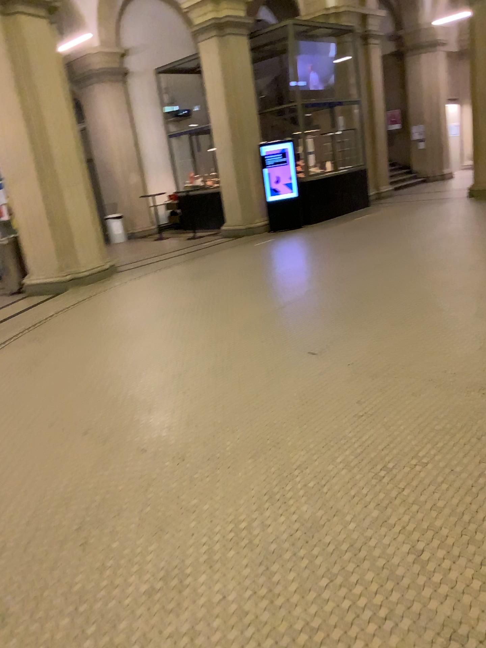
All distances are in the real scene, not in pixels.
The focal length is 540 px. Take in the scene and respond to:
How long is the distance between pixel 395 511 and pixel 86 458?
5.81ft

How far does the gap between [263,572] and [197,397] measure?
1.76m

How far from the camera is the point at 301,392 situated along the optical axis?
3514mm

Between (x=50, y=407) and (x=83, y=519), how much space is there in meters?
1.55

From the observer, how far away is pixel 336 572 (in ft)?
6.43

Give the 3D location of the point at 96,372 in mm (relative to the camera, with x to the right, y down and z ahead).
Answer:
(-1210, 459, 4461)

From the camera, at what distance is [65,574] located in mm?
2184

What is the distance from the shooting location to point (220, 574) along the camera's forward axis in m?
2.04

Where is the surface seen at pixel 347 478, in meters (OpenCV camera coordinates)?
(0.49, 0.76, 2.52)

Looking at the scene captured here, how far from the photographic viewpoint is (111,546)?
7.55 ft

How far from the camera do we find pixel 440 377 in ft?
11.1

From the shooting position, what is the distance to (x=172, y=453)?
301cm

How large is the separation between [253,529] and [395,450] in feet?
2.81

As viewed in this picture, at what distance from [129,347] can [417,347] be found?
2546 mm

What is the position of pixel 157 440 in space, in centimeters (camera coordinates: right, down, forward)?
(-50, 73, 318)

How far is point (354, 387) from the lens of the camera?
3459 millimetres

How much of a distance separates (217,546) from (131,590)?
37cm

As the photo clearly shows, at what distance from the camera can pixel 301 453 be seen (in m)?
2.80
